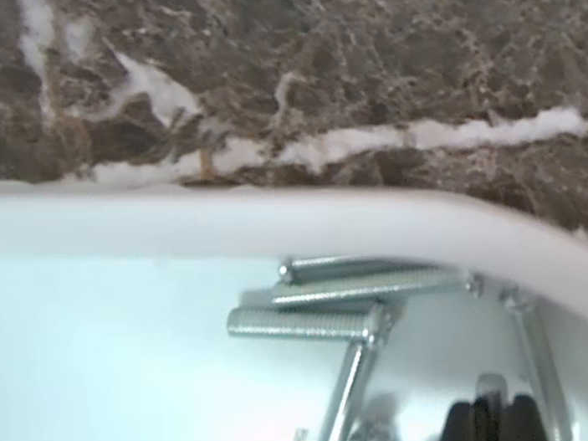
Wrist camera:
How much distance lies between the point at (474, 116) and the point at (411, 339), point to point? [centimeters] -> Around 5 cm
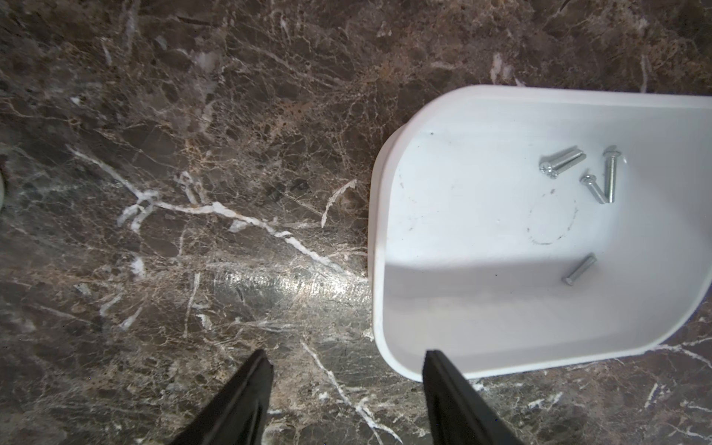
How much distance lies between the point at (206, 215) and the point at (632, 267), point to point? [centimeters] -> Around 33 cm
